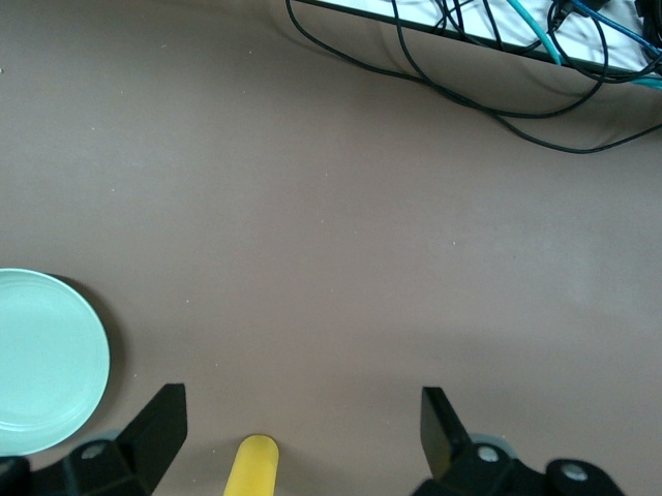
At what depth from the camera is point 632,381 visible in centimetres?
49.8

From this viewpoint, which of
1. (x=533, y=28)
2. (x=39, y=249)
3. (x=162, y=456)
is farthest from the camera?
(x=533, y=28)

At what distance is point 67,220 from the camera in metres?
0.45

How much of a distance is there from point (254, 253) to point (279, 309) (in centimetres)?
7.1

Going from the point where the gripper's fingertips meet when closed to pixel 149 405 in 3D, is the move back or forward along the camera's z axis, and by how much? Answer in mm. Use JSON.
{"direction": "back", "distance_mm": 33}

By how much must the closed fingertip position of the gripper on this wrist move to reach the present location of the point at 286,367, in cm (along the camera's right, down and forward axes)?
(-4.4, 7.7, 30.0)

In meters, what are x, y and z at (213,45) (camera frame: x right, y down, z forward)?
(-0.139, -0.236, 0.459)

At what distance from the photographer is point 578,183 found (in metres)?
0.49

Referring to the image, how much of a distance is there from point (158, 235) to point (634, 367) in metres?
0.60

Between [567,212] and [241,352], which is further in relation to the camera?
[567,212]

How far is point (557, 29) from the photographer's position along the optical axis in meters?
0.49

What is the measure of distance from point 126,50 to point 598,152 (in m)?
0.58

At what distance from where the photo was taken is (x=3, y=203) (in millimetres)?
441

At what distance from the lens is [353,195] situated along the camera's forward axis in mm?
470

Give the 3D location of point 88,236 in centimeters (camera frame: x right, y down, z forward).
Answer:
(-27.7, -1.5, 44.8)

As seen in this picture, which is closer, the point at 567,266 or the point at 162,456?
the point at 162,456

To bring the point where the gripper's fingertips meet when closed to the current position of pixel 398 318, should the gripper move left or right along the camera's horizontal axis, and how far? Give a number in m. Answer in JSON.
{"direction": "right", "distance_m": 0.088}

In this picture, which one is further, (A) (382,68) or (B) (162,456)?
(A) (382,68)

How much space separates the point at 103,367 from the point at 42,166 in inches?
9.22

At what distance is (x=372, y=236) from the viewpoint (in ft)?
1.55

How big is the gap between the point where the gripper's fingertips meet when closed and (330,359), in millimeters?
311

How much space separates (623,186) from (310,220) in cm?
39.3

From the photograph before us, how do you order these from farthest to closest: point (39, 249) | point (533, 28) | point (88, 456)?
1. point (533, 28)
2. point (39, 249)
3. point (88, 456)

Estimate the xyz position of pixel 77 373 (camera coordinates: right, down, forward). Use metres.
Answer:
(-0.285, 0.138, 0.441)

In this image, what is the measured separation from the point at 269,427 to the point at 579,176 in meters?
0.48

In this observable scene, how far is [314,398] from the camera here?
46.6 cm

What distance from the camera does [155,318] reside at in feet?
1.49
